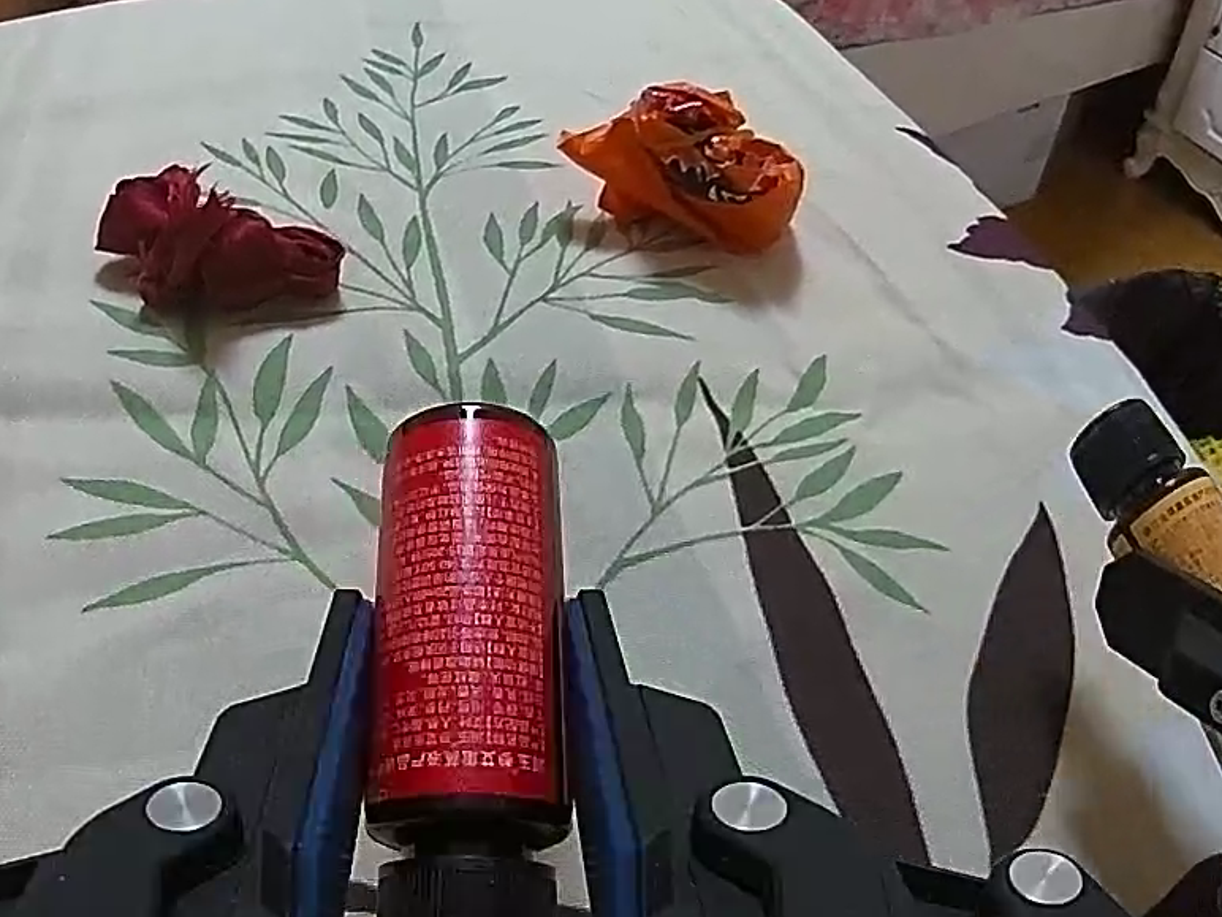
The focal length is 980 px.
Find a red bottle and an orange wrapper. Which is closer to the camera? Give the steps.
Red bottle: at (464, 786), depth ≈ 9.2 cm
Orange wrapper: at (675, 157), depth ≈ 24.6 cm
Compare the depths: 9.2 < 24.6
Answer: red bottle
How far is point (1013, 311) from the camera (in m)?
0.257
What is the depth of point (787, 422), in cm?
21.7
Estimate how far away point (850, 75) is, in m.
0.364
